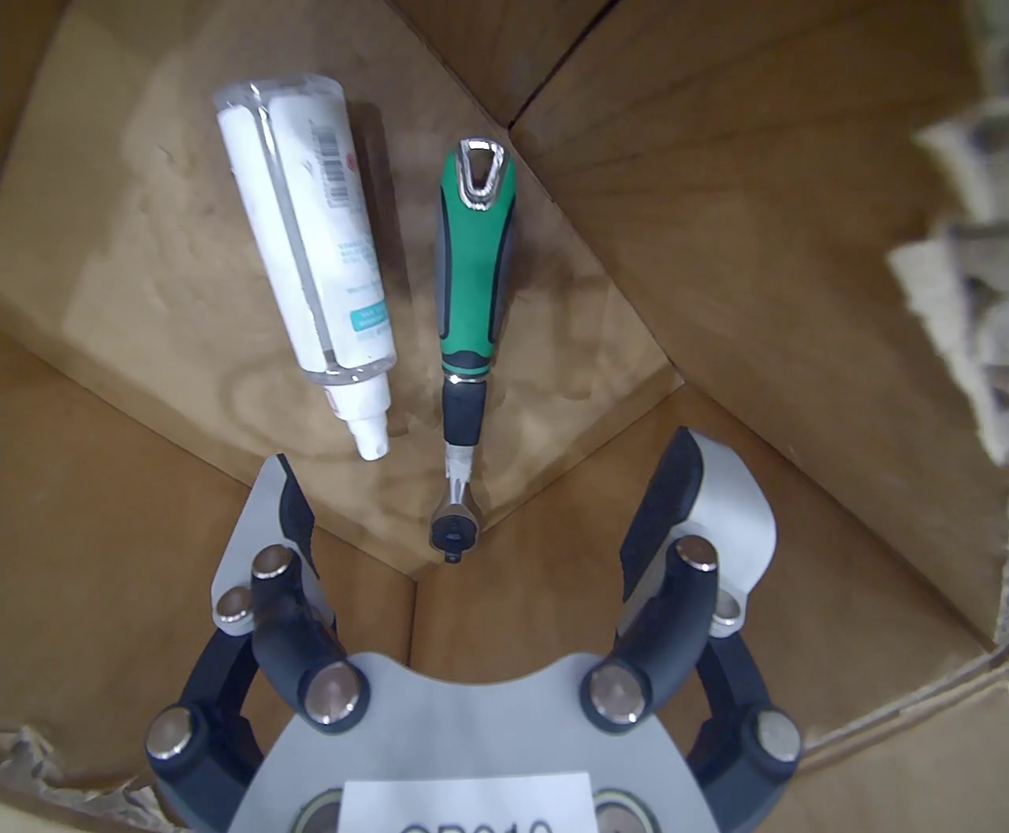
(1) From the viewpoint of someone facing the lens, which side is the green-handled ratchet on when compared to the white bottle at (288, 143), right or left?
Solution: left
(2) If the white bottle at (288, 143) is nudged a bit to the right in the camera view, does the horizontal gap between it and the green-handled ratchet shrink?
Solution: yes
